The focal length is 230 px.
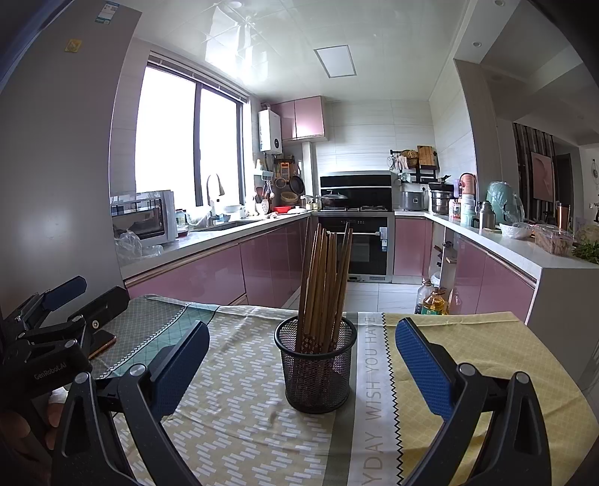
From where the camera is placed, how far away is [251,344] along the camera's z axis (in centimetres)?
36.8

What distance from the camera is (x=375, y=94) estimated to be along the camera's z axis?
7.229 feet

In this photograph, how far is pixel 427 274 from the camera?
6.845 ft

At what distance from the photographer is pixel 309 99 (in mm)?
2370

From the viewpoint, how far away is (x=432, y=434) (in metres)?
0.163

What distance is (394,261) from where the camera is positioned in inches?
91.66

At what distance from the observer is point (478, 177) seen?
1268 millimetres

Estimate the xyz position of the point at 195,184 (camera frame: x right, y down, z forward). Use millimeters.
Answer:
(-886, -625, 1730)

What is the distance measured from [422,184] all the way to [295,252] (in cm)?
178.4

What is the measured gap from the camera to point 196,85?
147.1 centimetres

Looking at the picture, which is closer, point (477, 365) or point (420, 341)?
point (420, 341)

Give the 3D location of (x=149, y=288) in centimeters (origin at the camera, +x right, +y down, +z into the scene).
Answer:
(-53.8, 10.5, 68.4)

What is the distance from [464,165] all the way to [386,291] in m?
1.454

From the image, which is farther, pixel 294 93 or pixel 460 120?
pixel 294 93

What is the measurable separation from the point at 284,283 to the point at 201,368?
1615 millimetres

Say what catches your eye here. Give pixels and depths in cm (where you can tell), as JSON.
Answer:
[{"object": "brown wooden chopsticks", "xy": [325, 283], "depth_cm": 28.1}, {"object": "black wire-mesh cup", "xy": [315, 368]}]

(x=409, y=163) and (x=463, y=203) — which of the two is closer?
(x=463, y=203)

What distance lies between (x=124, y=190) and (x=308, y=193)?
7.464 ft
